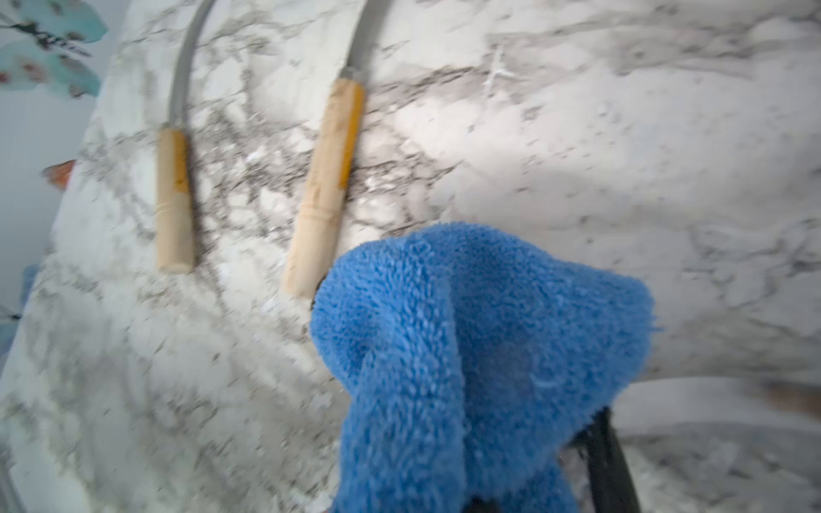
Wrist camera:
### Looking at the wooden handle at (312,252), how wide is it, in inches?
0.9in

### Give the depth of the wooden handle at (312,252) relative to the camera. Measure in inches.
6.5in

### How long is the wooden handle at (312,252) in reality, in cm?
12.7cm

